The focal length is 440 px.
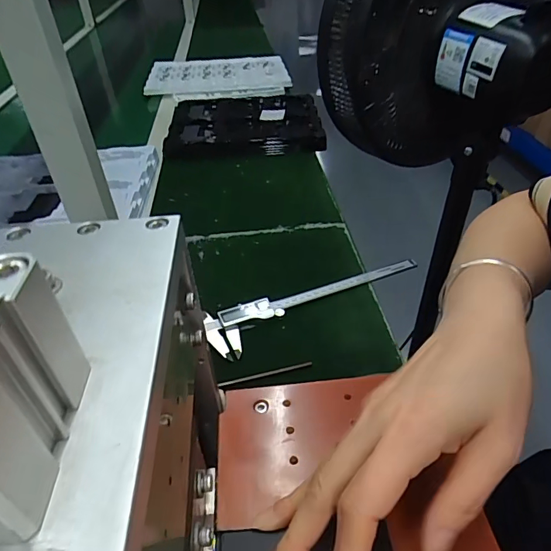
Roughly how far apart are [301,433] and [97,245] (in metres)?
0.158

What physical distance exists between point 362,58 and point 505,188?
1.833m

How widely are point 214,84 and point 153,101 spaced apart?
0.165 metres

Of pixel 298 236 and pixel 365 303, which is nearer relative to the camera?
pixel 365 303

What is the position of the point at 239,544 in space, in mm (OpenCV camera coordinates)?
(-18, 133, 208)

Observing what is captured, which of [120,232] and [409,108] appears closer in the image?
[120,232]

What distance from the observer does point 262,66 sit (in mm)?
1343

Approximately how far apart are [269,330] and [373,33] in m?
0.429

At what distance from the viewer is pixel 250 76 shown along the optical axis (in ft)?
4.157

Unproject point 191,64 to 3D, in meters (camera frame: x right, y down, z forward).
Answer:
(-0.245, -0.615, 1.341)

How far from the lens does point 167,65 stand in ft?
4.294

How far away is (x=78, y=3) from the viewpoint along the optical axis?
214.4cm

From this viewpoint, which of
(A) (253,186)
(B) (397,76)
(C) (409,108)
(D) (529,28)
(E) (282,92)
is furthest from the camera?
(E) (282,92)

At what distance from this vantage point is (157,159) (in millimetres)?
821

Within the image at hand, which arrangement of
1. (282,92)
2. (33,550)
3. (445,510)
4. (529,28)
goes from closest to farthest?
(33,550) < (445,510) < (529,28) < (282,92)

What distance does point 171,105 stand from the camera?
114.2 centimetres

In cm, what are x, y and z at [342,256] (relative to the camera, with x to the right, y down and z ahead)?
(9.3, -2.5, 59.9)

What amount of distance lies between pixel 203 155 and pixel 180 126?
13.6 centimetres

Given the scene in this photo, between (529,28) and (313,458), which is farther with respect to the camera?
(529,28)

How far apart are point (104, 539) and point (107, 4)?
2716 mm

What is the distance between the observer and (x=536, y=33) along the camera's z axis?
48.6 cm

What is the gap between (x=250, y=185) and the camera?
78.5cm

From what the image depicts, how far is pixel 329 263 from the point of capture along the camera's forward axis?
592 mm
